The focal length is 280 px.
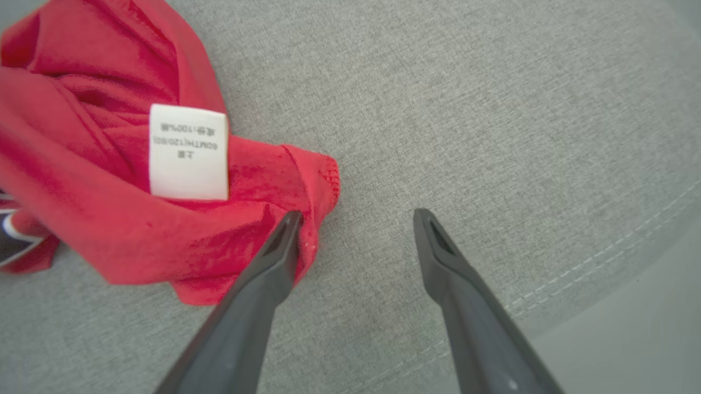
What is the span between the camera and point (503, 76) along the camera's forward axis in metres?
0.135

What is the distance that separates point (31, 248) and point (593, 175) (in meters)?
0.252

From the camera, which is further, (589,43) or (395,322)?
(589,43)

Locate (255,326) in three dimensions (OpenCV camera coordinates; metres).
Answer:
(-0.023, 0.031, 0.067)

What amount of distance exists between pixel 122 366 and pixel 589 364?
7.62 inches

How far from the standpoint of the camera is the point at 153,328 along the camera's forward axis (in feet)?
0.379

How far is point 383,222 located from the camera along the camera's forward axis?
0.122m

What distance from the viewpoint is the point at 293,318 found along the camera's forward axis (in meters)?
0.118

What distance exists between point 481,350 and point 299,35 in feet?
0.518

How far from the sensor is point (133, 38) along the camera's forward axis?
0.128 m

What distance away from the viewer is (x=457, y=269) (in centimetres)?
7.9

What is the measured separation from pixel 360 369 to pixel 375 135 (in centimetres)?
10.0

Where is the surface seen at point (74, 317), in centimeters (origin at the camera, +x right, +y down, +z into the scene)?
(-12.1, 5.3, 11.6)

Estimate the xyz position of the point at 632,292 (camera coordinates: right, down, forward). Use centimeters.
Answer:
(12.0, 4.1, 11.6)

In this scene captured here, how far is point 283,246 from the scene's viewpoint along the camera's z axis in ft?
0.282

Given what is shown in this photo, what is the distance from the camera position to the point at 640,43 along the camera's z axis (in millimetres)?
139

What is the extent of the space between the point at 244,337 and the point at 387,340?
72 mm

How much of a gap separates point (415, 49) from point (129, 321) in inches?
7.16

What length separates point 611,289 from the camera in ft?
0.380

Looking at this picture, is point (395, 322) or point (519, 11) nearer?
point (395, 322)
